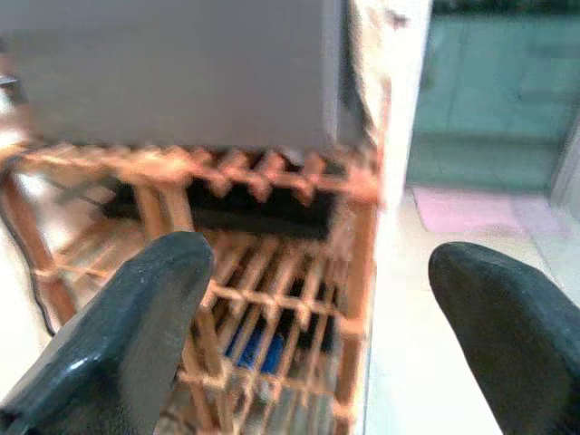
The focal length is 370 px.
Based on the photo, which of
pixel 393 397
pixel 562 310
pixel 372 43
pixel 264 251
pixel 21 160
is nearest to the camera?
pixel 562 310

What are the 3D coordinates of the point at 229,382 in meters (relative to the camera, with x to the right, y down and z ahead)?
(-0.103, 0.274, 0.620)

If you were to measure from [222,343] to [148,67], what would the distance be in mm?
412

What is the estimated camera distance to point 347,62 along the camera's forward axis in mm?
348

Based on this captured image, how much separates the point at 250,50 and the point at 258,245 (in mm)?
327

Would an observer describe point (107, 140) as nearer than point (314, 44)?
No

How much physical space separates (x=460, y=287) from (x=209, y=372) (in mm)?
578

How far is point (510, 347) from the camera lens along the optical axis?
68 millimetres

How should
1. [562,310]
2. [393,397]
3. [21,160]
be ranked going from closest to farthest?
[562,310], [21,160], [393,397]

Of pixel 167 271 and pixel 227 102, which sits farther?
pixel 227 102

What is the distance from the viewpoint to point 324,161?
0.418 metres

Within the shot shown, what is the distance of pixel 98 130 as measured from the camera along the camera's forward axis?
18.55 inches

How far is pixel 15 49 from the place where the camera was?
17.44 inches

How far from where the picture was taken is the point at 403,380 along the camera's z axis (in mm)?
869

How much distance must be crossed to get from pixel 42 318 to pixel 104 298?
628 mm

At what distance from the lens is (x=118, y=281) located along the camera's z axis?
2.72 inches

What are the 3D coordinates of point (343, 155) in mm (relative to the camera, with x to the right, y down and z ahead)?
(57, -69, 408)

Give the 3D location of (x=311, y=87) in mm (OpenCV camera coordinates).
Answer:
(20, -130, 370)

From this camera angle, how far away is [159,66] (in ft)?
1.322

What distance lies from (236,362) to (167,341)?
611mm

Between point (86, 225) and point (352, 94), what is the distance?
507 mm

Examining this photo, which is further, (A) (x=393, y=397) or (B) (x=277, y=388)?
(A) (x=393, y=397)

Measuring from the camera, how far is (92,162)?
43.7cm
